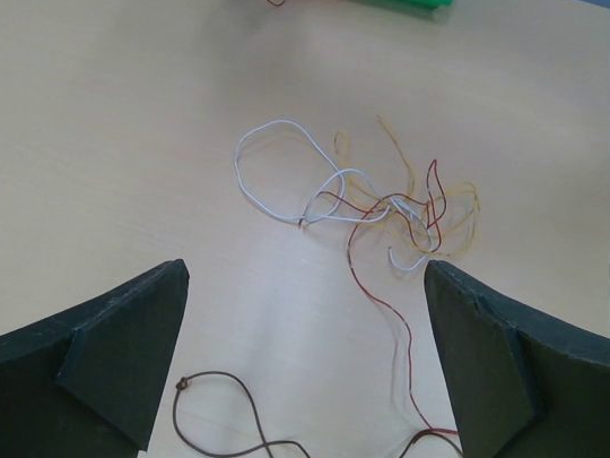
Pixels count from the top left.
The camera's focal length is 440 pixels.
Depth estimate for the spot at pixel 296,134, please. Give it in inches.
16.6 in
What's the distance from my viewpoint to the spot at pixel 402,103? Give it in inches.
17.5 in
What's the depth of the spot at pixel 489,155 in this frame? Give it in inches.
16.7 in
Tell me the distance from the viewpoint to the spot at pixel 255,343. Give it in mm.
334 mm
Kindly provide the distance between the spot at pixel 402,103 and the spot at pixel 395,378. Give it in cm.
26.8 cm
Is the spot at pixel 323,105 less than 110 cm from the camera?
yes
